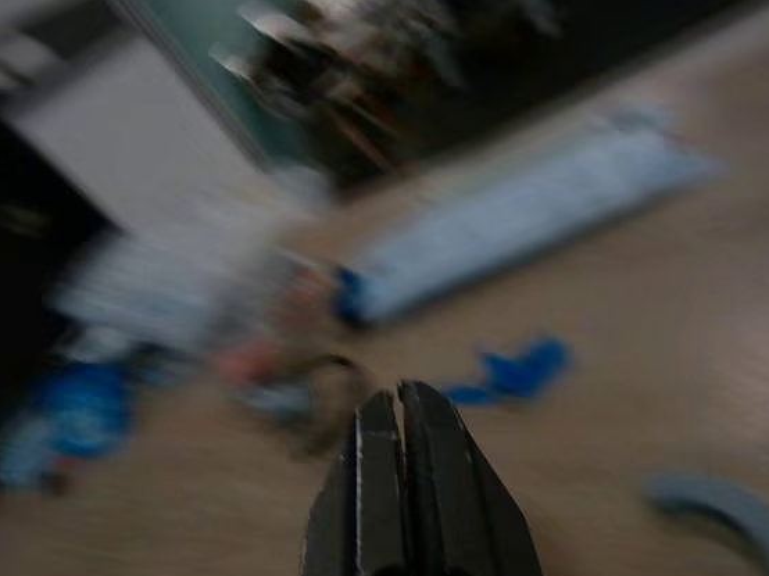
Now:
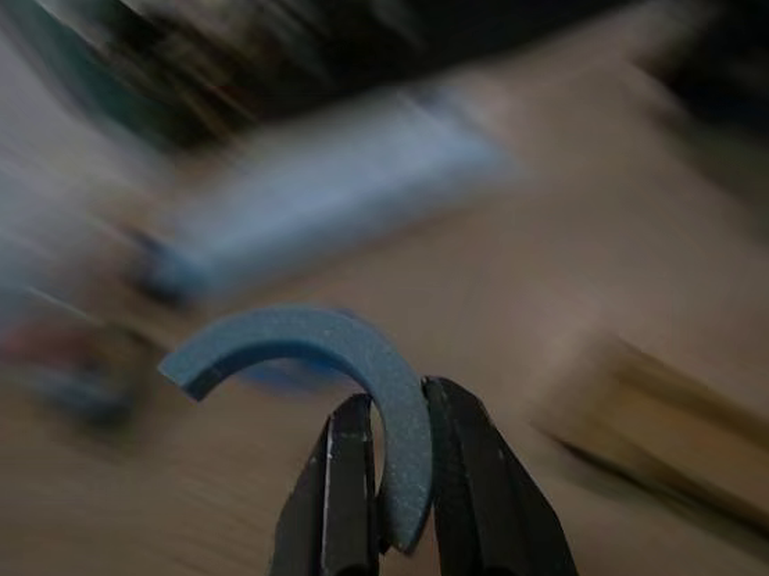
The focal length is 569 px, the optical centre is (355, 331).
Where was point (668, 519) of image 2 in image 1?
out of view
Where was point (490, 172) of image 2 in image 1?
[690, 180]
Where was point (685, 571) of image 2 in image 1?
out of view
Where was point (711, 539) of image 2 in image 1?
out of view
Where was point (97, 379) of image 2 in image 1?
[310, 398]
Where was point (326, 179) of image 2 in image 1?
[510, 202]
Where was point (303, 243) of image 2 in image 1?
[491, 266]
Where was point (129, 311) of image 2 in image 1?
[330, 337]
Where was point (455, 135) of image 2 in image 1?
[646, 144]
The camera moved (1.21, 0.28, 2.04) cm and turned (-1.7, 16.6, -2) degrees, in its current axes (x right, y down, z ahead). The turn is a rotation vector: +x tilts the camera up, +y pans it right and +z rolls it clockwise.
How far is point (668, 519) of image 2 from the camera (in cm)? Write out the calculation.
In image 1: out of view, so can't triangulate
Estimated depth ≈ 15.2 cm
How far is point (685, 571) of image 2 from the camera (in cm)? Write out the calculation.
In image 1: out of view, so can't triangulate
Estimated depth ≈ 14.2 cm
